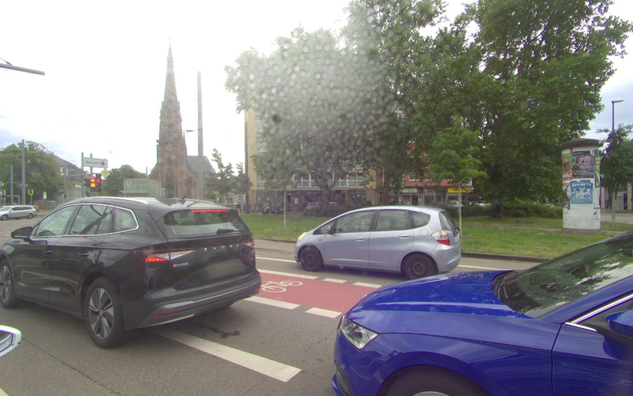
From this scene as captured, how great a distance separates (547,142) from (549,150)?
1432 millimetres

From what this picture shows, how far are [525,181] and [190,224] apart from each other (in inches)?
1039

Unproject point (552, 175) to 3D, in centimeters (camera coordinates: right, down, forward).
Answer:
(1612, -148, 2271)

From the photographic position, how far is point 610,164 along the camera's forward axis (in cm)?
1994

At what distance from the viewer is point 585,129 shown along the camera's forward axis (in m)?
22.6

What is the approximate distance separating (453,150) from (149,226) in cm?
1301

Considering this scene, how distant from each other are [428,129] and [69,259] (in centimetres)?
2182

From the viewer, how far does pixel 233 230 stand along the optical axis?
4089 millimetres

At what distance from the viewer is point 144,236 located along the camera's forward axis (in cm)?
342

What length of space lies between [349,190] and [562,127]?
30.9 meters

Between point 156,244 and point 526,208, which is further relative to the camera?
point 526,208

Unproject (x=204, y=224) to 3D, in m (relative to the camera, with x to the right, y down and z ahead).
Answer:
(-1.33, 0.30, 3.91)

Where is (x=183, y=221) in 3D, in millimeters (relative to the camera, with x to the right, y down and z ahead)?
(-1502, 251, 3717)

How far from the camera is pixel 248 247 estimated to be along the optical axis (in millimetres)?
4182

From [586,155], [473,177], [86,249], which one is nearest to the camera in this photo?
[86,249]

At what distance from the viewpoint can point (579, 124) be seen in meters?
23.3

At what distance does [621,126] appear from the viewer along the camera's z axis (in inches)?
778

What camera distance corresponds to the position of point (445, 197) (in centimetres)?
5160

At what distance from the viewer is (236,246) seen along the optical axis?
4.00 meters

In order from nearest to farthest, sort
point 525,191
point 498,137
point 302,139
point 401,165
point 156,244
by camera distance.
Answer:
point 156,244
point 525,191
point 498,137
point 401,165
point 302,139

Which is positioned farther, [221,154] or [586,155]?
[221,154]

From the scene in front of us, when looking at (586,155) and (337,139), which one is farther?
(337,139)

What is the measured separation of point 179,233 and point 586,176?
17.7m
